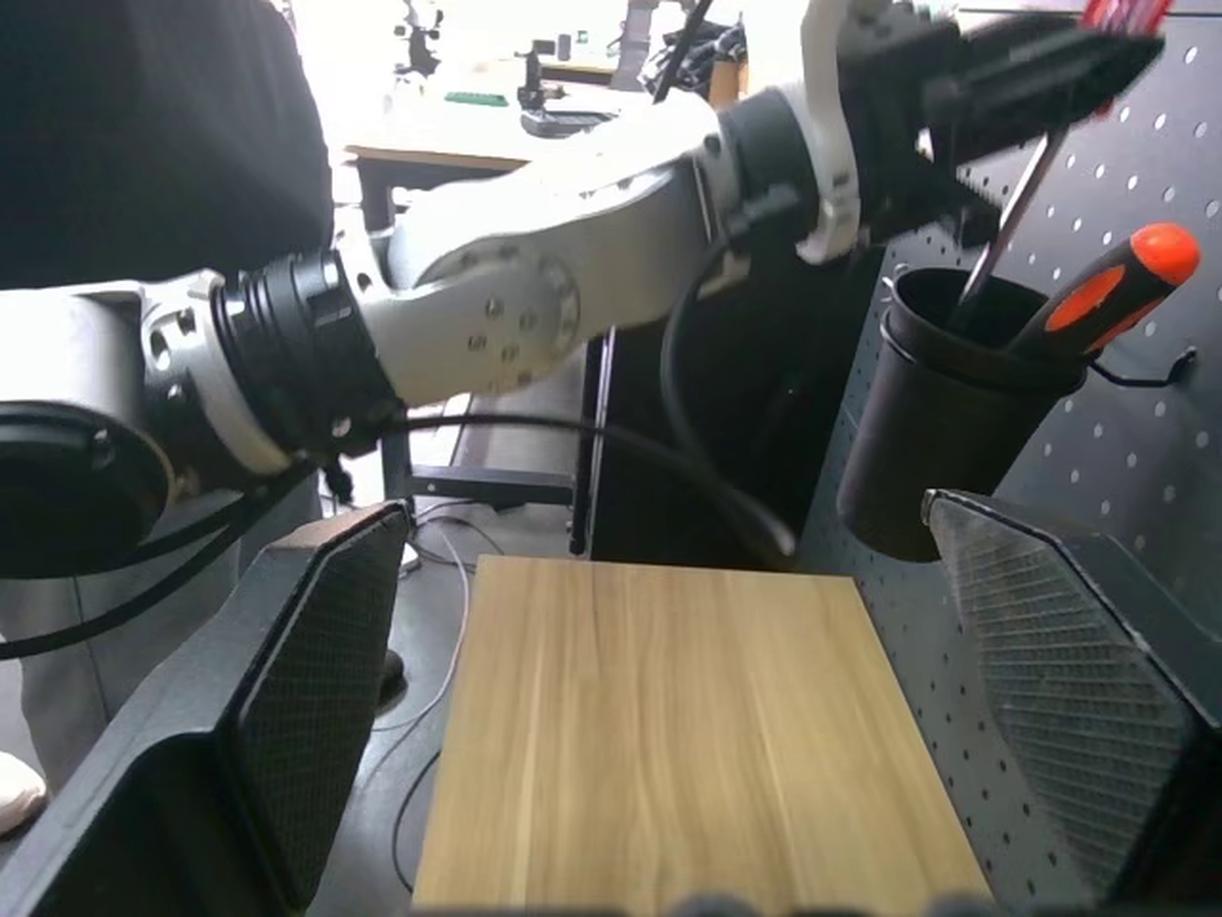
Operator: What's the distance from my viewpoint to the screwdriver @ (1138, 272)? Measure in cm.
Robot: 22.3
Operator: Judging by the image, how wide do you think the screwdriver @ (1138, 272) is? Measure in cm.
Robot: 2.4
